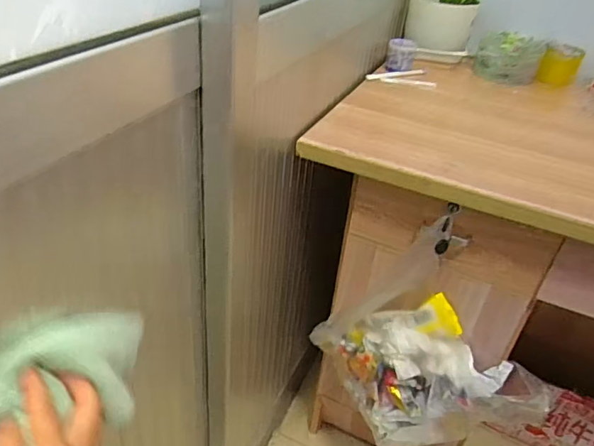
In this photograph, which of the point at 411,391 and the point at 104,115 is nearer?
the point at 104,115

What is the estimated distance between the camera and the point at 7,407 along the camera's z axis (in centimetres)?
35.6

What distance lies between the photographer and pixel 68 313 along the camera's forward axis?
41.7cm

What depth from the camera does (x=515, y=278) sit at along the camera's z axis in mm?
679

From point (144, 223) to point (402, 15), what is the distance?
0.77m

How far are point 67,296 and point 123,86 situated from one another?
18.1 centimetres

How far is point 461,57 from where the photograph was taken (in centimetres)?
101.8

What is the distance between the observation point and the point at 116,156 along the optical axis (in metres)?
0.42

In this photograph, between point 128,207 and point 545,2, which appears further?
point 545,2

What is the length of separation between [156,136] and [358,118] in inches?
17.72

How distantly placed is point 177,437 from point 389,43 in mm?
775

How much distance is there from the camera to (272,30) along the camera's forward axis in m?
0.50

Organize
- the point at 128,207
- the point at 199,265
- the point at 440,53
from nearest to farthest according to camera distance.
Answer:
the point at 128,207, the point at 199,265, the point at 440,53

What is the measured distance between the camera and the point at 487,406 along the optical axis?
0.74 m

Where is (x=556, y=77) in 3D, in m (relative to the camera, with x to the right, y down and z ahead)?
(0.502, -0.283, 0.976)

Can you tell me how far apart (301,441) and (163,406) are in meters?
0.53

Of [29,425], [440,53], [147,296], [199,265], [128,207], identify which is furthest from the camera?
[440,53]

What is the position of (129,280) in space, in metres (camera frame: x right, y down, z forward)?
(-0.166, 0.057, 0.485)

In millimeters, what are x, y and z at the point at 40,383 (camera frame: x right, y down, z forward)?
(-194, 121, 368)

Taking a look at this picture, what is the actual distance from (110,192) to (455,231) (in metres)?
0.47

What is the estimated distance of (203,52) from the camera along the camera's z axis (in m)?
0.47

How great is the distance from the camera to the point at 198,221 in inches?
22.44

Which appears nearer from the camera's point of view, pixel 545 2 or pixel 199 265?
pixel 199 265
